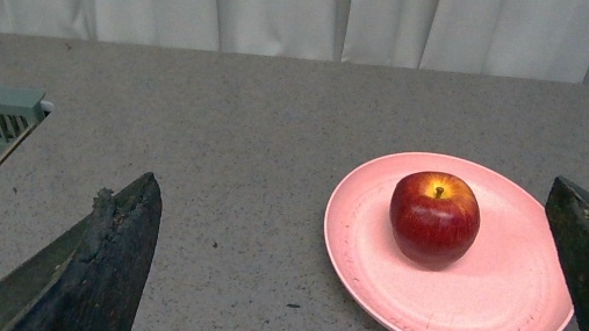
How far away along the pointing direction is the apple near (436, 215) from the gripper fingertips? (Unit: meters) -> 0.207 m
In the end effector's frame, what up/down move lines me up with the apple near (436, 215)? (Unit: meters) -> down: 0.203 m
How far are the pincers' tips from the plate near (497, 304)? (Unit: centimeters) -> 36.3 cm
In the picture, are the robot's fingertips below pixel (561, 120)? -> yes
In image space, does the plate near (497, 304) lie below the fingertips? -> yes
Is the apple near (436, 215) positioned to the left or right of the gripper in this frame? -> right
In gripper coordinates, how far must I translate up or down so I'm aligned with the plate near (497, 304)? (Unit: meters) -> down: 0.277 m
